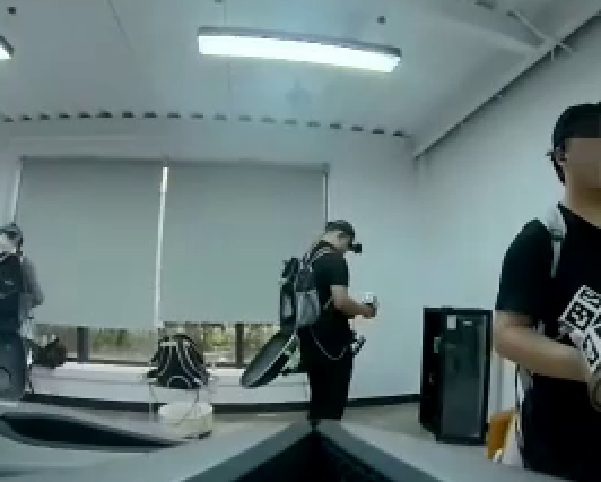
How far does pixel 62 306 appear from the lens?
3.07 metres

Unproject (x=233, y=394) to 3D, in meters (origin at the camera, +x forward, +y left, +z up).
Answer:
(3.013, 0.638, -1.442)

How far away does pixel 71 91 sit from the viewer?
2.62m

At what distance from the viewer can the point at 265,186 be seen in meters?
3.52

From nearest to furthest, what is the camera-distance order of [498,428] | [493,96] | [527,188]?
1. [498,428]
2. [527,188]
3. [493,96]

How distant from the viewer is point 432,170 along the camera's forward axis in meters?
3.33

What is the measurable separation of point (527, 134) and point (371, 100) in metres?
1.38

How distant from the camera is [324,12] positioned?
6.211 feet

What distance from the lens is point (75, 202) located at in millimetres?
3226

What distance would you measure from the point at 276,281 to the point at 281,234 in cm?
48.7

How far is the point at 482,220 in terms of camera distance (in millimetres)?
2563

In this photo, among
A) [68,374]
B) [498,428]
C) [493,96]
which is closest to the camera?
[498,428]

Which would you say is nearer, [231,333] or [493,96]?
[493,96]

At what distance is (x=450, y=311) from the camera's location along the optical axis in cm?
238.2

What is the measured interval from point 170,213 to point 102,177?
849 millimetres

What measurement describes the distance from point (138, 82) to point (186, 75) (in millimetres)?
432

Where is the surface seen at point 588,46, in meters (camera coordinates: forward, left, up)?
(1.481, -1.684, 1.179)

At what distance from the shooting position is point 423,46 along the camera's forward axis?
2144 millimetres

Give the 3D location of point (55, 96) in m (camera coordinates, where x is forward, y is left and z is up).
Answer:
(2.652, 2.246, 1.330)

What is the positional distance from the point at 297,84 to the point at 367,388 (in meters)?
2.95

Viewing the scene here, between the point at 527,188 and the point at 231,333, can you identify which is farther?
the point at 231,333

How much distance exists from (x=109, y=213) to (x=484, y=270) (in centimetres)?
355.1

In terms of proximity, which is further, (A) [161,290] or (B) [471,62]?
(A) [161,290]
